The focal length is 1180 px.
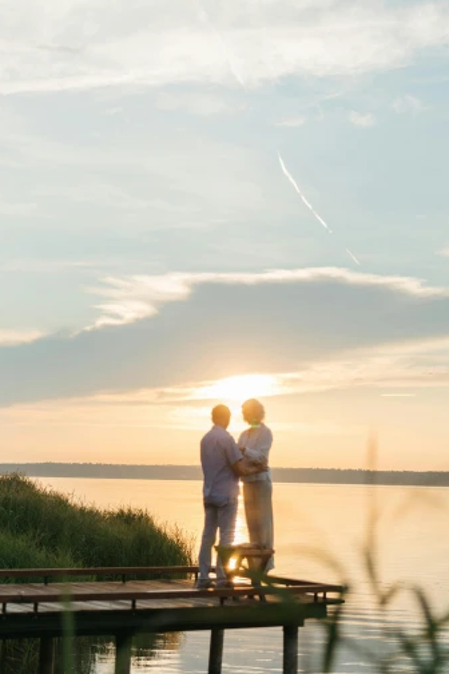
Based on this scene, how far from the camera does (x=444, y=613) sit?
3.03 feet

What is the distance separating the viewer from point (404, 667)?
40.3 inches

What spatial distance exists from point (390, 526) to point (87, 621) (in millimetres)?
14243

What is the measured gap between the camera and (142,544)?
100 feet

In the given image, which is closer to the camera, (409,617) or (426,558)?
(409,617)

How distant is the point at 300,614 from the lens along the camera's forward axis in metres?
0.98

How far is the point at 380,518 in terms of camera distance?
1027 mm

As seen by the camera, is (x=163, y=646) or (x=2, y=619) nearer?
(x=2, y=619)

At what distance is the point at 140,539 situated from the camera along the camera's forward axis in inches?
1210

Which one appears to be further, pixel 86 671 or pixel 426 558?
pixel 426 558

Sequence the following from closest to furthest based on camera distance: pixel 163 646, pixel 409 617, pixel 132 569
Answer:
pixel 132 569, pixel 163 646, pixel 409 617

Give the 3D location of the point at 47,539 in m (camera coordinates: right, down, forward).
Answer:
(-4.34, 4.97, 28.70)

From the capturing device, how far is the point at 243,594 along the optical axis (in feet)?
50.3

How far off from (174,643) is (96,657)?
4.52 meters

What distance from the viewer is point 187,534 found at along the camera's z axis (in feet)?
138

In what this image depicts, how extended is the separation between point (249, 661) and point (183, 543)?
214 inches

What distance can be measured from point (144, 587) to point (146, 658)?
930 cm

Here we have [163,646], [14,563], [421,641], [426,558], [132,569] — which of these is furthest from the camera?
[426,558]

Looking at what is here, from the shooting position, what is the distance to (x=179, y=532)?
32607 millimetres

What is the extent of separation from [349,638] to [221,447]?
14.7 m

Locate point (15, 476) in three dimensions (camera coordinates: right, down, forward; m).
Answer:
(-5.80, 3.88, 32.60)

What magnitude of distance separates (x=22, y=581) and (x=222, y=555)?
858 inches

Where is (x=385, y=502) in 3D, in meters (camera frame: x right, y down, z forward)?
(0.14, 0.15, 1.03)
